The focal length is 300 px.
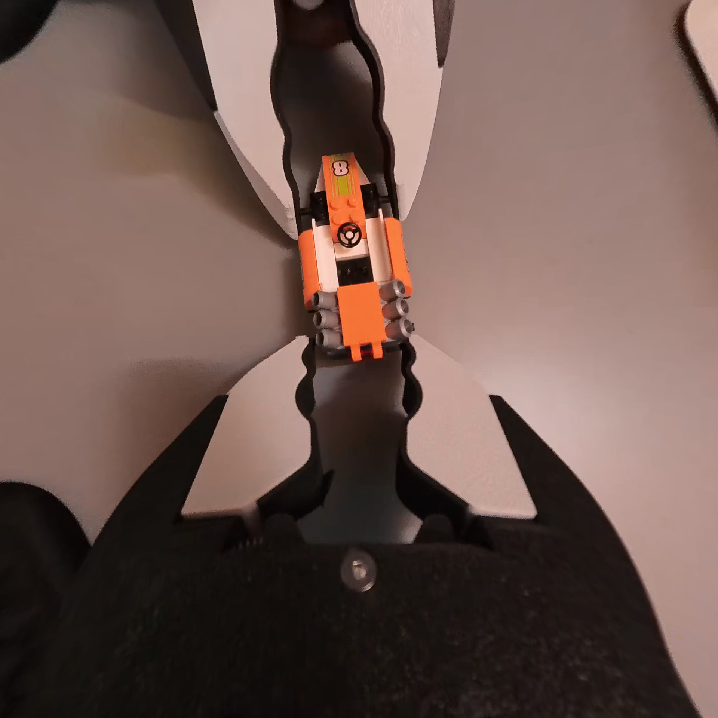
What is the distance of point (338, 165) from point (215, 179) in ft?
0.248

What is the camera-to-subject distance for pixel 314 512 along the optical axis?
0.473 feet

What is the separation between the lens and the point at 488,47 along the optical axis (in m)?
0.181

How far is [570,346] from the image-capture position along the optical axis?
156mm

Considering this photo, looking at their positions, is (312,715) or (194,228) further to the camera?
(194,228)

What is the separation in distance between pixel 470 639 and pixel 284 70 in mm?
256

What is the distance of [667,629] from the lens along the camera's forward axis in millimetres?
139

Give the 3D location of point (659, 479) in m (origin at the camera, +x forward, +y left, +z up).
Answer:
(0.147, -0.147, -0.059)

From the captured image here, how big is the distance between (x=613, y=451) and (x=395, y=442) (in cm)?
10.8

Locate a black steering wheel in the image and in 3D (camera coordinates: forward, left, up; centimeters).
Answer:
[349, 235], at (13.4, 0.4, 5.5)

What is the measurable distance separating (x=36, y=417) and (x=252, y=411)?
0.144 metres

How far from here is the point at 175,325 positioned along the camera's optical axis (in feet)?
0.513

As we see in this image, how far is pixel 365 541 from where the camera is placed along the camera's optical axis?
5.63 inches

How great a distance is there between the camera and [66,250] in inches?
6.35

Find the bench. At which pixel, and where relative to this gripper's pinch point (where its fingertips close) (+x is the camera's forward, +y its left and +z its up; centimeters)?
(564, 271), offset (1.8, -11.0, 3.9)

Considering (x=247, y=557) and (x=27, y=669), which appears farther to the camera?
(x=27, y=669)

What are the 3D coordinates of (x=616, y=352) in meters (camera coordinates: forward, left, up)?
(0.156, -0.134, 0.003)

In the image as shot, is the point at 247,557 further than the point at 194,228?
No

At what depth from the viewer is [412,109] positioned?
119 millimetres
